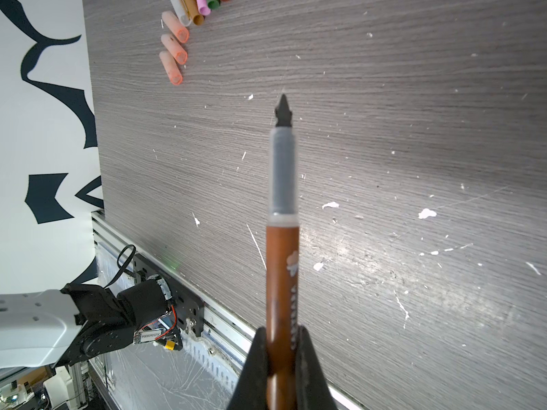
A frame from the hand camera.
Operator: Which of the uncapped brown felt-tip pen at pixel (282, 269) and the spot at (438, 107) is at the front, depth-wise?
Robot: uncapped brown felt-tip pen at pixel (282, 269)
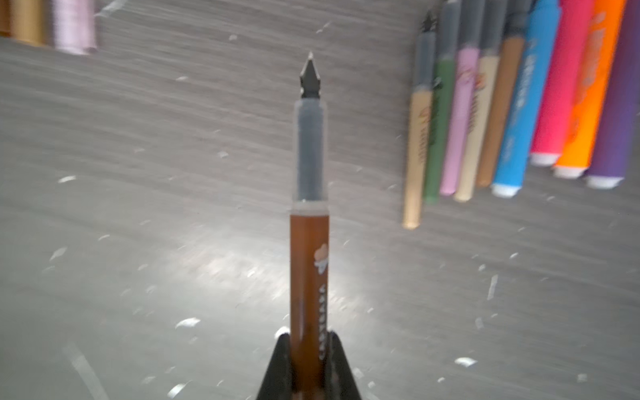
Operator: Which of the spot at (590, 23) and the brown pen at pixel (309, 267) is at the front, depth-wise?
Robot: brown pen at pixel (309, 267)
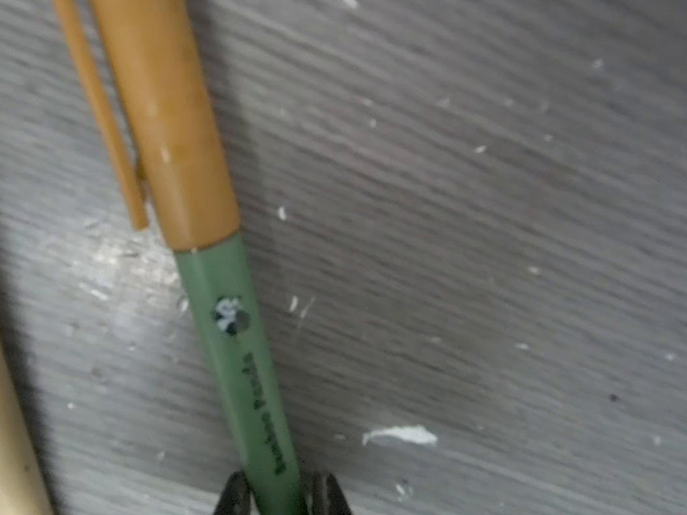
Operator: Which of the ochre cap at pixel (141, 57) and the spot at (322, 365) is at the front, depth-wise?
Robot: ochre cap at pixel (141, 57)
